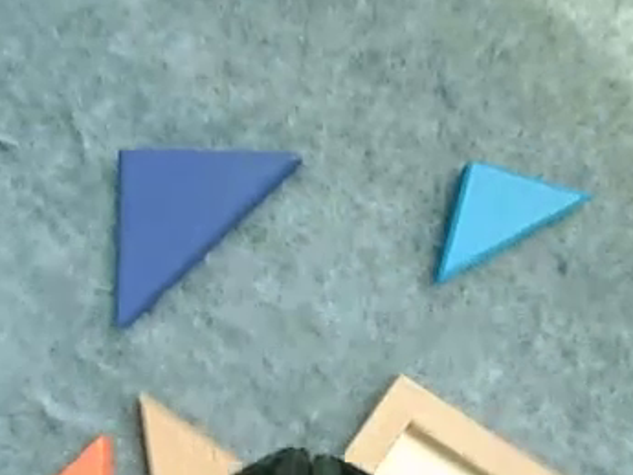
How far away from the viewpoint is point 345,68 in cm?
23.1

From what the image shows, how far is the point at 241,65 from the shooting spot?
231 millimetres

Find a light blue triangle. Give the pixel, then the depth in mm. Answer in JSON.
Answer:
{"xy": [496, 215], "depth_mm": 216}

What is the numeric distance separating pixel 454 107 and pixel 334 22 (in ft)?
0.131

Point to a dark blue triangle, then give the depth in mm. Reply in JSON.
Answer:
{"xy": [184, 215], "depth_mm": 218}

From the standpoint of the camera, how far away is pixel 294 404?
22.1cm

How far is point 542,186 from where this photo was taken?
217mm

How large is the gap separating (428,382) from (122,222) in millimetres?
91

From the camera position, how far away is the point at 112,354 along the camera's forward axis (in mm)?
223

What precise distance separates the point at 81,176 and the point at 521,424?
0.136 m

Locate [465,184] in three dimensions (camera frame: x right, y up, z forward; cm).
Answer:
(3.9, 1.4, 21.8)

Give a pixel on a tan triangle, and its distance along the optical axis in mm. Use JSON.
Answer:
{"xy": [182, 453], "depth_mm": 211}

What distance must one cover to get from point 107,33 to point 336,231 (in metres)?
0.081

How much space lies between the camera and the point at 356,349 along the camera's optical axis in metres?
0.222

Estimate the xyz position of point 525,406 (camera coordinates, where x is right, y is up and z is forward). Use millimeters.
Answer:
(57, -46, 220)

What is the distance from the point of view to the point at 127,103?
230 mm

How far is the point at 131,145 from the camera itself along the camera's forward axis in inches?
9.02
